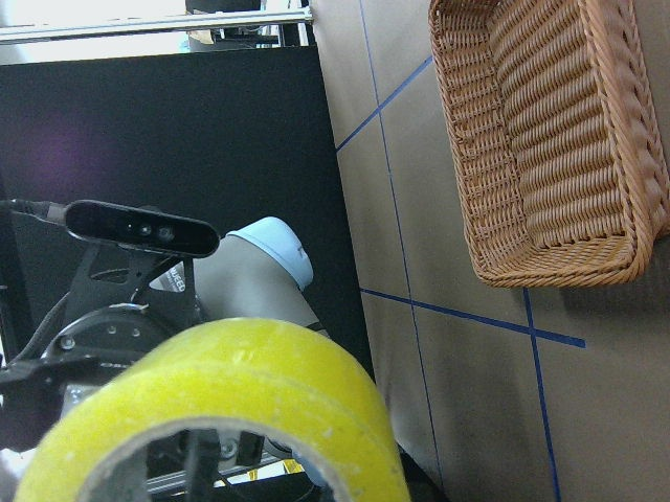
Question: Please identify which of the point at x=382, y=311 and the point at x=308, y=345 is nearest the camera. Tell me briefly.
Answer: The point at x=308, y=345 is closer.

Question: Please report the distance between the lens and the point at x=629, y=319. Tell me briefly.
Answer: It's 44.5 cm away.

Question: Guess how far the point at x=292, y=212 is from the lens. Tell me briefly.
Answer: The camera is 135.4 cm from the point at x=292, y=212.

Question: What's the camera depth reading for the point at x=61, y=458? Tell me briefly.
Answer: Roughly 10.5 cm.

